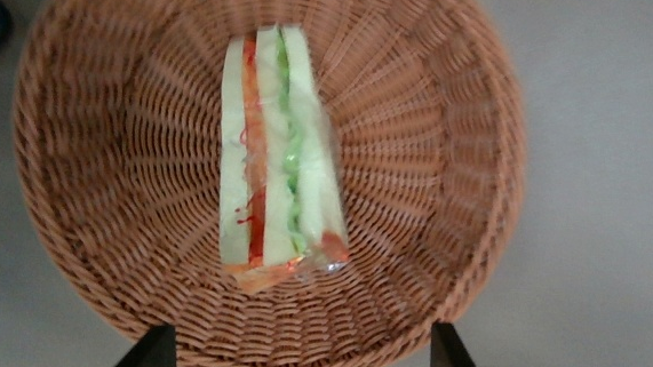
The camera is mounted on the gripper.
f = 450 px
In camera coordinates, the round reddish-brown basket at (x=437, y=126) has a depth of 11.5 in.
The actual distance between the sandwich at (x=280, y=160) and the round reddish-brown basket at (x=437, y=126) is close to 4.9 in.
To grasp the sandwich at (x=280, y=160), the gripper must open about 2.2 in.
